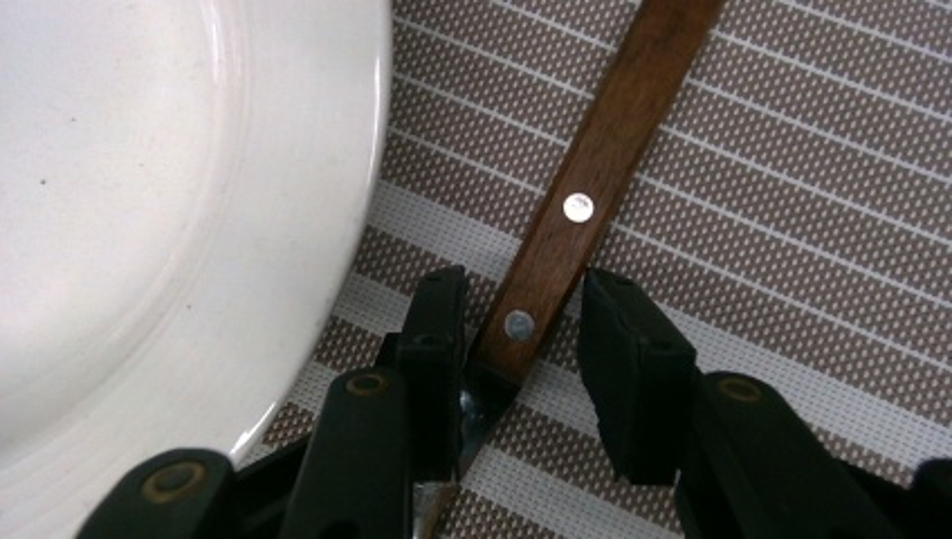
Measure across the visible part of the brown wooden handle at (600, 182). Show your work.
Actual span ≈ 1.3 cm
Opposite edges: (562, 163), (622, 194)
Apparent span = sqrt((622 - 562)^2 + (194 - 163)^2) = 68 px
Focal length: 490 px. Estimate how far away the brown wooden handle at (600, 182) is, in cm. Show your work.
Depth = focal length * actual span / apparent span = 490 * 1.3 / 68 = 9.4 cm
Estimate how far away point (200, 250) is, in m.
0.106
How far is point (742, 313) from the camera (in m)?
0.114
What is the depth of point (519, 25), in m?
0.123
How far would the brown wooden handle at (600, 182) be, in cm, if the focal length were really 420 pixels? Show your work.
Depth = focal length * actual span / apparent span = 420 * 1.3 / 68 = 8.0 cm
